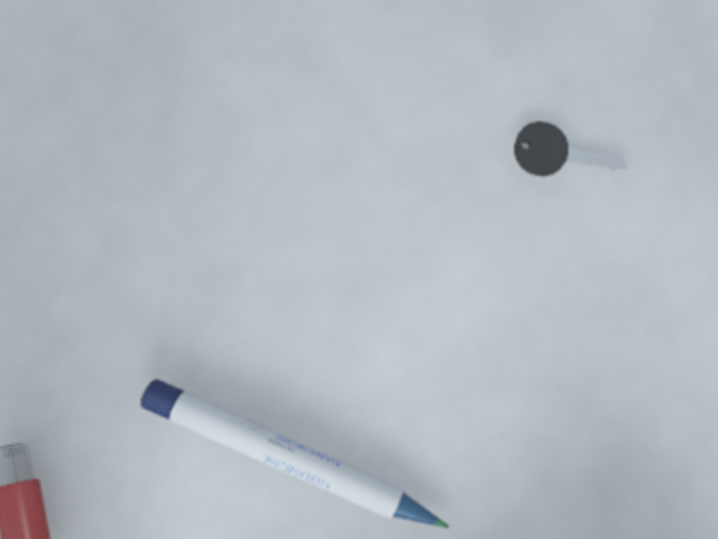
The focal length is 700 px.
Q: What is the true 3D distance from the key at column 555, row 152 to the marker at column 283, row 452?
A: 18.1 cm
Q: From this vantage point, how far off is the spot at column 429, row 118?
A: 33.1 cm
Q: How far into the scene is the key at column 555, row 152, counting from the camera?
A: 32.4 cm
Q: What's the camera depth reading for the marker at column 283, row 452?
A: 28.1 cm
